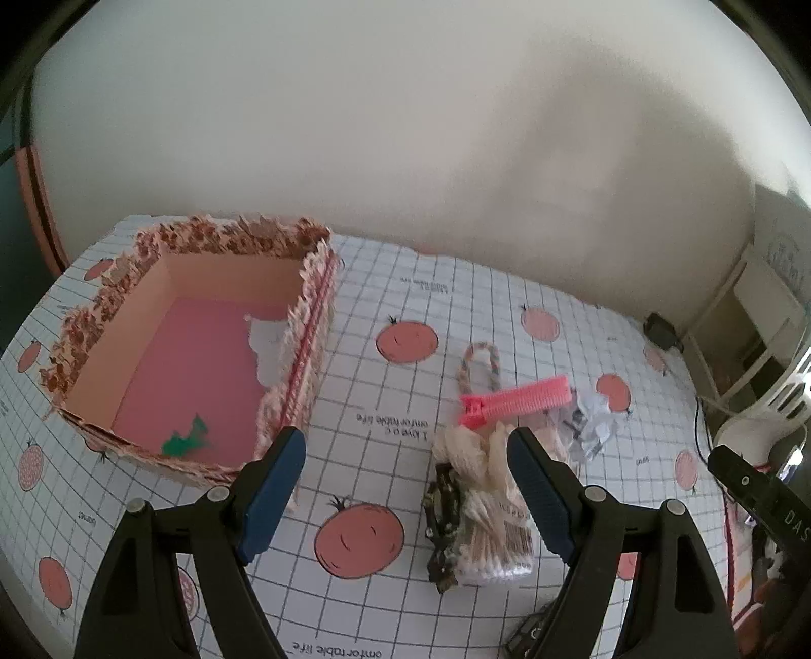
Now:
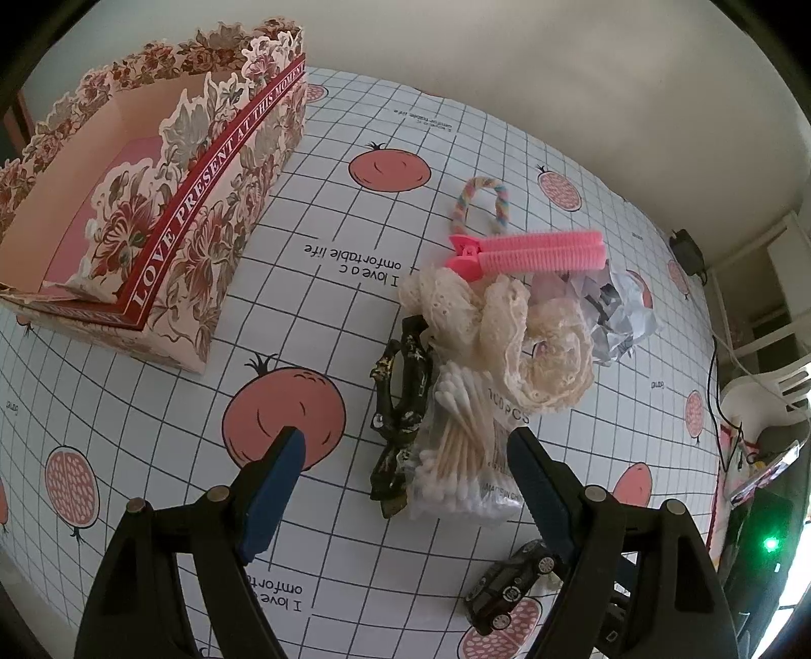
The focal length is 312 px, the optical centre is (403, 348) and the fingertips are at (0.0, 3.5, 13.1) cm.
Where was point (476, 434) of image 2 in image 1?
[493, 530]
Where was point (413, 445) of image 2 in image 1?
[454, 544]
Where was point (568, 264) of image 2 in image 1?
[545, 404]
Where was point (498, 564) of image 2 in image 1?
[525, 617]
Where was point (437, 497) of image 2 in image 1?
[473, 571]
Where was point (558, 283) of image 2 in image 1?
[541, 416]
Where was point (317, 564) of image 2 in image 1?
[392, 634]
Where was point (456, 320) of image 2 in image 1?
[472, 463]
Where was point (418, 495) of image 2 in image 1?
[461, 572]
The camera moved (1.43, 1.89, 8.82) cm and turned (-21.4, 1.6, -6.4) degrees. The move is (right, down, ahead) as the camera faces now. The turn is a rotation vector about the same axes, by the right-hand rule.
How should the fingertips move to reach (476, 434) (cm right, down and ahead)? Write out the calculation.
Same point in image 1: (493, 530)
Lens distortion: too large to triangulate
Depth by eye ≈ 13.5 cm
Right of the camera ≈ 3.3 cm
Down from the camera ≈ 3.9 cm
Offset = (right, down, depth) - fingertips = (3.3, 3.9, 13.5) - (0.0, 3.5, 13.1) = (3.3, 0.4, 0.4) cm
Between the fingers? maybe
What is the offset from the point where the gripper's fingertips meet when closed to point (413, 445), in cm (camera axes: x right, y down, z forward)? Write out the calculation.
Same point in image 1: (454, 544)
Lens distortion: too large to triangulate
Depth by eye ≈ 14.2 cm
Right of the camera ≈ 0.5 cm
Down from the camera ≈ 4.6 cm
Offset = (right, down, depth) - fingertips = (0.5, 4.6, 14.2) - (0.0, 3.5, 13.1) = (0.5, 1.1, 1.1) cm
Between the fingers? maybe
